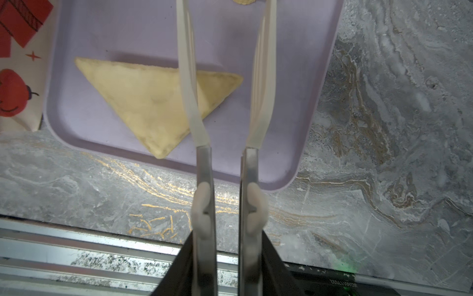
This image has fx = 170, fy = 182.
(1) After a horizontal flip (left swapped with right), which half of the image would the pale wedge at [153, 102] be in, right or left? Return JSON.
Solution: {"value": "right"}
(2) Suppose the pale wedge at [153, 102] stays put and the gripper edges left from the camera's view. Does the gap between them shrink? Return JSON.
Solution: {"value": "yes"}
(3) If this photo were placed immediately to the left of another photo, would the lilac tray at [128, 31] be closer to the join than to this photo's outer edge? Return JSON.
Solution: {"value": "no"}
